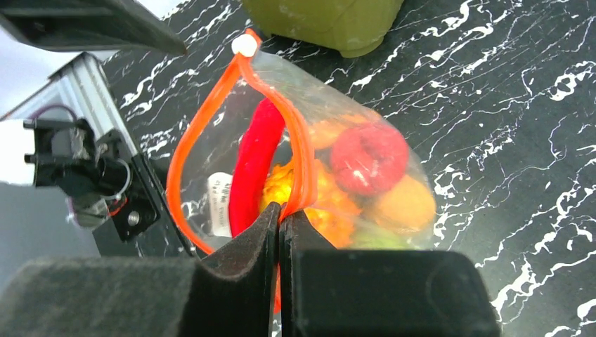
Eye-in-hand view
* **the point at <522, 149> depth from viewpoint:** 14.7 in.
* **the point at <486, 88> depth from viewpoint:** 16.0 in.
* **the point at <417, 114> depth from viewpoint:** 16.4 in.
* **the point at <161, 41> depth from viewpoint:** 6.2 in.
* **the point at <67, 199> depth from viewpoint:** 20.3 in.
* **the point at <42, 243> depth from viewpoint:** 19.7 in.
